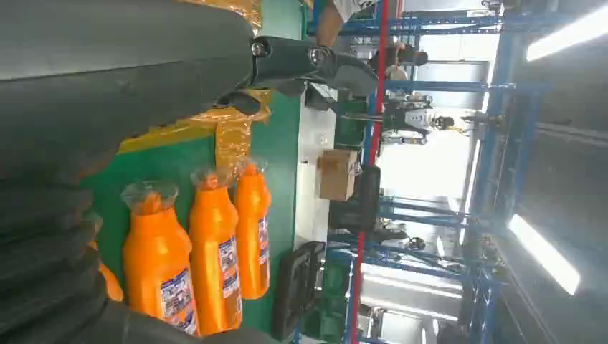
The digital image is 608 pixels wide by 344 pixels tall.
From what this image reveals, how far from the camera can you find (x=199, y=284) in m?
0.470

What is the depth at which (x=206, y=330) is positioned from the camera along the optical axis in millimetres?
488

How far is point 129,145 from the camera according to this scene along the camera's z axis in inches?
14.03

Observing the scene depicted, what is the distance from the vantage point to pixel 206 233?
1.514 ft

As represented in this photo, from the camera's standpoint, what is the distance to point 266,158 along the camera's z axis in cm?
75.4
